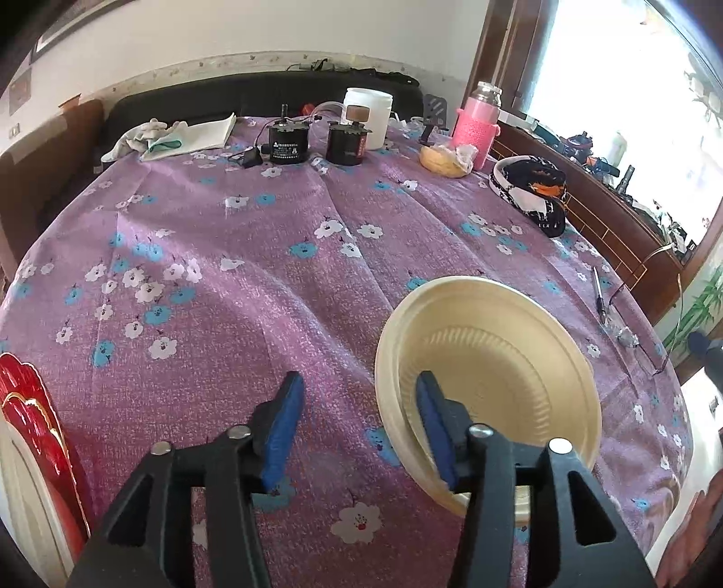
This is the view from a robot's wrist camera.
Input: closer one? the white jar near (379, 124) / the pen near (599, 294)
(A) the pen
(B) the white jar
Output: A
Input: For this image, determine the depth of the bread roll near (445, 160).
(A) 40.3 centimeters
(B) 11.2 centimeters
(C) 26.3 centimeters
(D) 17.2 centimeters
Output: A
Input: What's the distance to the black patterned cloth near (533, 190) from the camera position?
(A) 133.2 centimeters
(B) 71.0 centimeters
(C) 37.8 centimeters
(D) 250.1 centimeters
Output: C
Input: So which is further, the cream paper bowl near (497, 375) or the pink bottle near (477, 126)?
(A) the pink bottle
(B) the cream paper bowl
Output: A
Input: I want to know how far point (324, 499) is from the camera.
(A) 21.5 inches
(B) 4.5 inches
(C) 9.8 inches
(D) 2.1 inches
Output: B
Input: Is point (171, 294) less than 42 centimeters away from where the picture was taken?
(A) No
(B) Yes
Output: B
